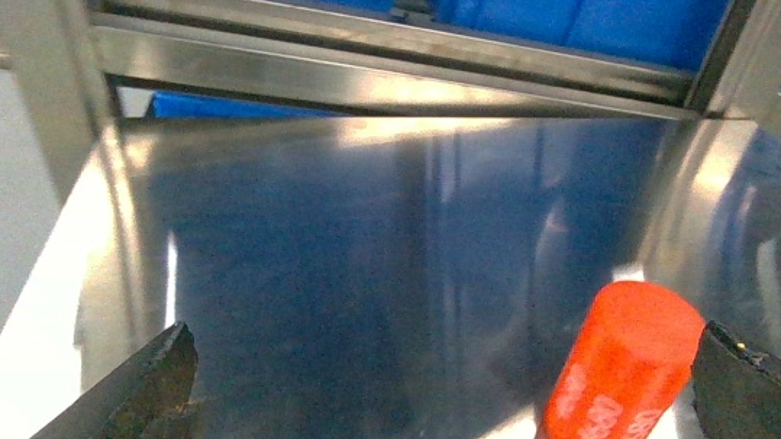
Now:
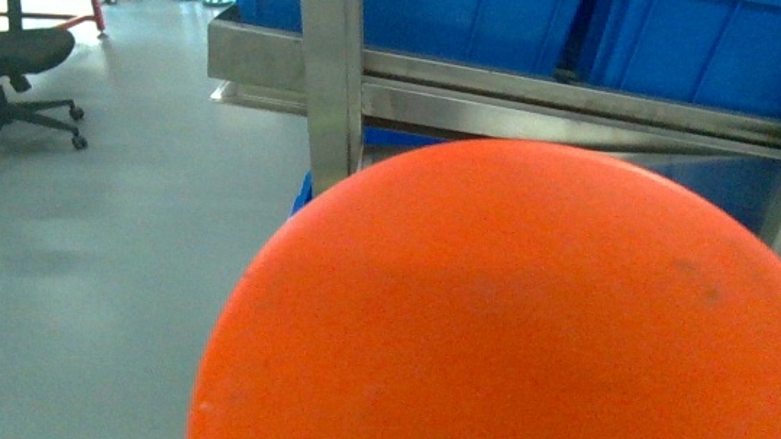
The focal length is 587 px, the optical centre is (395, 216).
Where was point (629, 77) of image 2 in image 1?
[487, 12]
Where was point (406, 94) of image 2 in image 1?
[166, 41]
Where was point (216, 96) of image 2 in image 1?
out of view
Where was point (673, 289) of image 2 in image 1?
moved
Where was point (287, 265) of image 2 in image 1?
moved
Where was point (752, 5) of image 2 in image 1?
out of view
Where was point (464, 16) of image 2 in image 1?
out of view
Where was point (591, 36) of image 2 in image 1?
out of view
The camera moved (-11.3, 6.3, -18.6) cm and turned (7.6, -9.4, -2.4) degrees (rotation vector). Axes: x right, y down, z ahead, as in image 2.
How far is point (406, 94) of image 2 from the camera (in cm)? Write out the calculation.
In image 1: (166, 41)
Lens distortion: small
Corrected for the turn = (166, 41) rotated by (-7.6, 9.4, 2.4) degrees = (282, 122)
Disparity in x = 282 - 406 = -124 px
Pixels from centre = 282 - 395 = -113 px
Depth = (focal length * move right - pixels from centre * move ahead) / disparity = (587 * (-11.3) - (-113) * (-18.6)) / (-124) = (-6633.1 - 2101.8) / (-124) = -8734.9 / (-124) = 70.4 cm
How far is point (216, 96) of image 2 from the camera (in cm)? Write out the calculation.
In image 1: out of view, so can't triangulate
Estimated depth: about 76.4 cm
